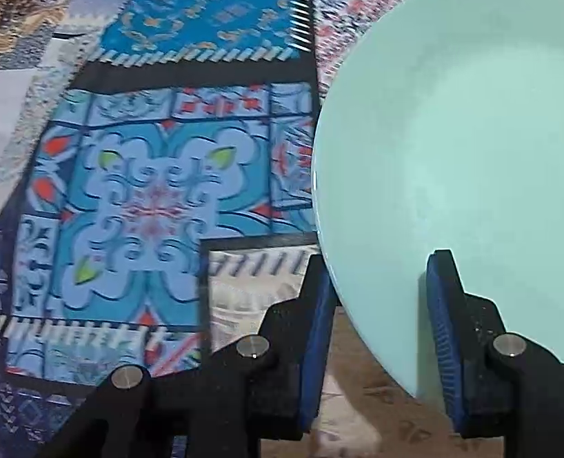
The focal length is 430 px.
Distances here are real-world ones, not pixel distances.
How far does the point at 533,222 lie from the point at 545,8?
9.3 cm

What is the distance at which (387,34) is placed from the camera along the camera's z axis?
13.2 cm

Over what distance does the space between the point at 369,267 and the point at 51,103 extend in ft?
1.223

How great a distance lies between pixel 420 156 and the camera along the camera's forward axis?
0.433 ft

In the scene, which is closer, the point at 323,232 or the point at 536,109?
the point at 323,232

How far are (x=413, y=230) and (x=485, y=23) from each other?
0.089 metres

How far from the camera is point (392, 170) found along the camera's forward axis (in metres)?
0.128

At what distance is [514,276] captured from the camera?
0.122m

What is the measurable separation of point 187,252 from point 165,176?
51 millimetres

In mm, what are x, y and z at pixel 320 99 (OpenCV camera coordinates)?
(24, -84, 267)

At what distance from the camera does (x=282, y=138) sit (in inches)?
10.04

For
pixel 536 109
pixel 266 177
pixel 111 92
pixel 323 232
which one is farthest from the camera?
pixel 111 92

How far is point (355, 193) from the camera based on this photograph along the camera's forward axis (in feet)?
0.400

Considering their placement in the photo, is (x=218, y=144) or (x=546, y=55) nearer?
(x=546, y=55)

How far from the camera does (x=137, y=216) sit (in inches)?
9.24

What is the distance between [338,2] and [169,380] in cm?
33.3

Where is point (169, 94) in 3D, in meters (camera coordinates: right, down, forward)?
(-0.080, -0.088, 0.276)

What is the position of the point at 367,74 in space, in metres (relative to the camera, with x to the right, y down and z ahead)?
(0.027, -0.050, 0.130)

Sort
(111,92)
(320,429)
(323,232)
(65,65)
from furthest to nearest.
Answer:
1. (65,65)
2. (111,92)
3. (320,429)
4. (323,232)

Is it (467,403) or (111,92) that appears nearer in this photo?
(467,403)

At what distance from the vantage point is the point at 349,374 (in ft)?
0.607

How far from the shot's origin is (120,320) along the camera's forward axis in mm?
206

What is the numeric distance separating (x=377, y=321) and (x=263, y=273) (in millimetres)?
114
